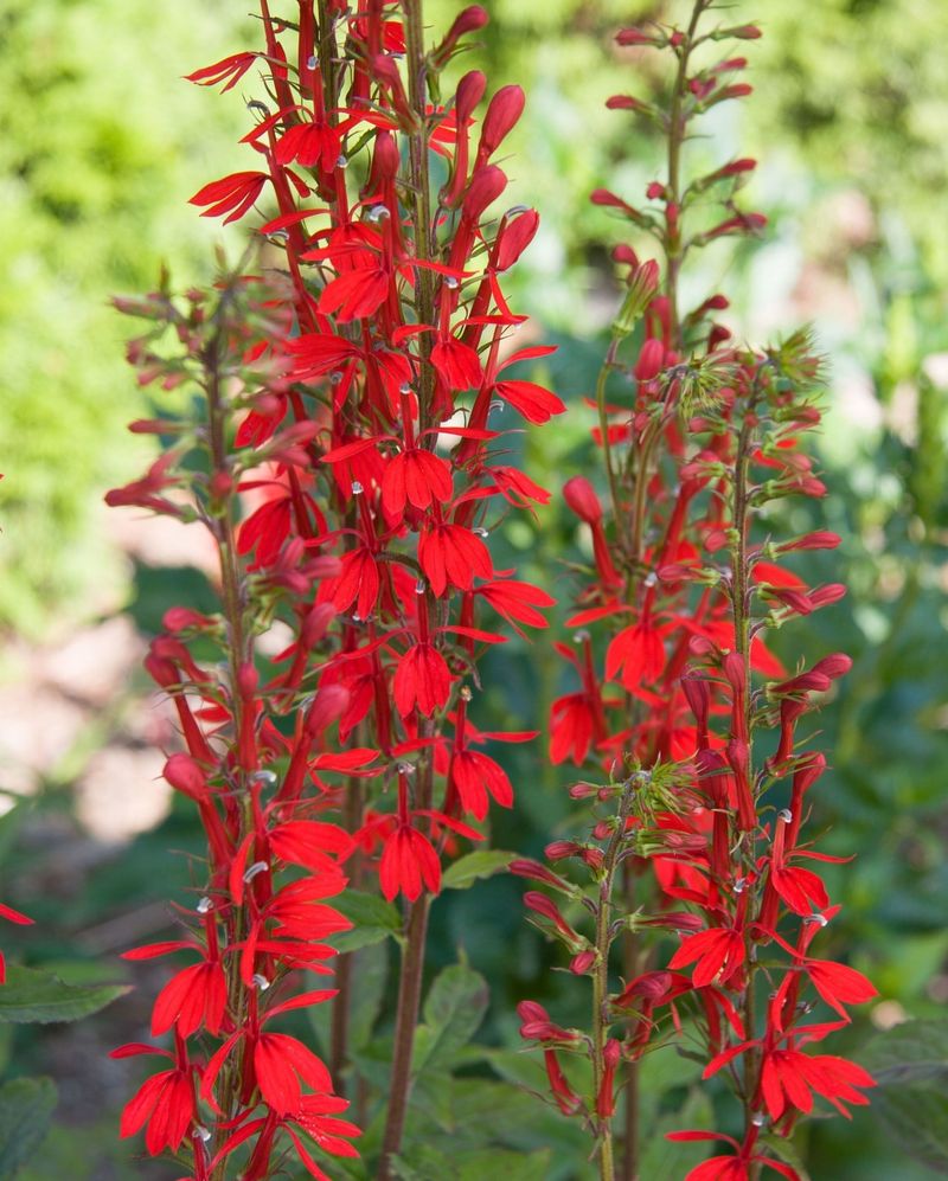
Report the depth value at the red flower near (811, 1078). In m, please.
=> Approximately 0.535 meters.
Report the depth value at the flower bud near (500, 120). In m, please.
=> Approximately 0.574 meters.
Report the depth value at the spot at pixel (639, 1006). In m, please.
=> Approximately 0.551 meters.
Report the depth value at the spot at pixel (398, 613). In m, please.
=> Approximately 0.588 meters.
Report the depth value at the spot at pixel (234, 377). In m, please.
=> Approximately 0.494 meters.
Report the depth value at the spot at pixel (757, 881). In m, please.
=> Approximately 0.545 meters.
